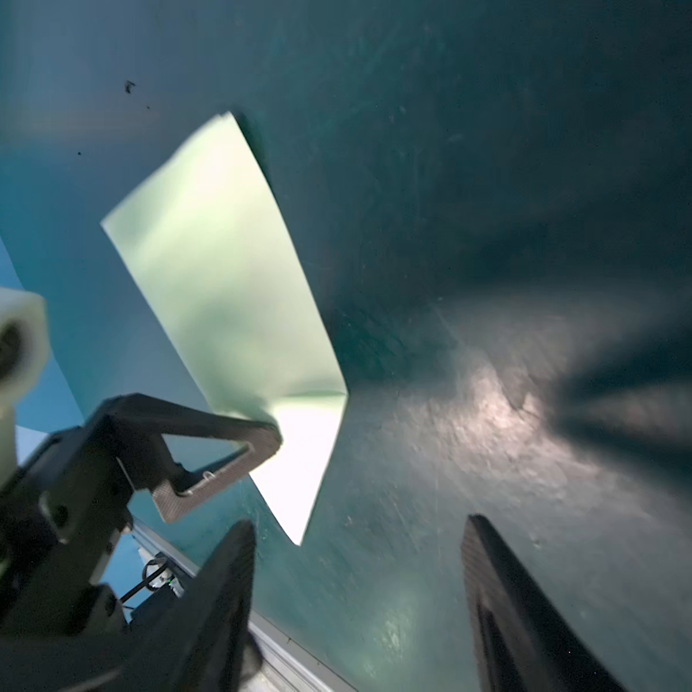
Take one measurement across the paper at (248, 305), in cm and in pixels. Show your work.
Actual span ≈ 14.6 cm
Edges: (164, 163), (333, 449)
Span in the image = √((333 - 164)² + (449 - 163)²) = 332 px
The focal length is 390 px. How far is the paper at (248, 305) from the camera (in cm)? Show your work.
Distance = focal length × actual span / span in the image = 390 × 14.6 / 332 = 17.2 cm
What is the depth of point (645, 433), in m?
0.09
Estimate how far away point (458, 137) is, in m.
0.09
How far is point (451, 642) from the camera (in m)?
0.16
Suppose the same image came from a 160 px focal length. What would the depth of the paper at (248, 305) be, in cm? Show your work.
Distance = focal length × actual span / span in the image = 160 × 14.6 / 332 = 7.0 cm
